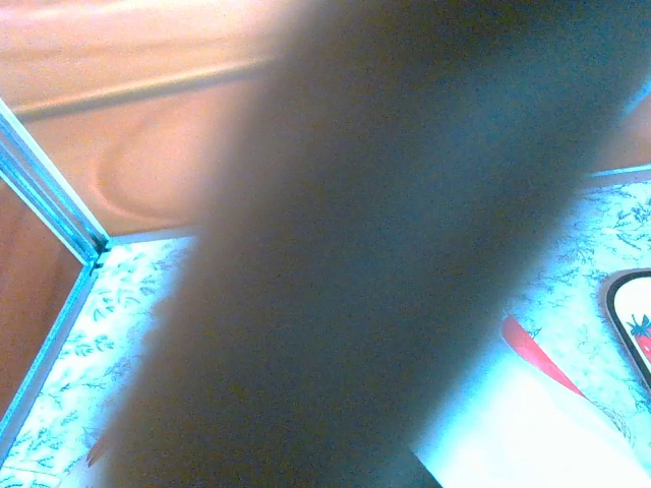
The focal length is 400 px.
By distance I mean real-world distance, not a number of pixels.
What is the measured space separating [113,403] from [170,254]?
189mm

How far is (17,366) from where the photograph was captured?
17.42 inches

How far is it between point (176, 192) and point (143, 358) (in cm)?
22.6

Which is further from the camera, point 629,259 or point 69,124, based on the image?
point 69,124

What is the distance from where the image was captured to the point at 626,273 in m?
0.374

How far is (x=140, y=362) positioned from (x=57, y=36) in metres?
0.334

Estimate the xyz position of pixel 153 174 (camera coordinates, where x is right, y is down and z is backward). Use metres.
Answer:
(-0.222, -0.088, -0.508)

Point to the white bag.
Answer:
(555,427)

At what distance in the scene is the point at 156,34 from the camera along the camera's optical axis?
38.9cm

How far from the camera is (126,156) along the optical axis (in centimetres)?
48.7

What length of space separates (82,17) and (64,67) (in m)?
0.060

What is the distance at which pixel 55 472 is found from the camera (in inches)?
13.32

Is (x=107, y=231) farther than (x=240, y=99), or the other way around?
(x=107, y=231)

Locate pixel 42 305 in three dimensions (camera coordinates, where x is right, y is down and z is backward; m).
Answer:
(-0.358, 0.079, -0.495)

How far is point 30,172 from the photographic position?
1.568ft

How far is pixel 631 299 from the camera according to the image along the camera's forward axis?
350 mm

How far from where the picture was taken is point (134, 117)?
0.451 metres

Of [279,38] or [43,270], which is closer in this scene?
[279,38]
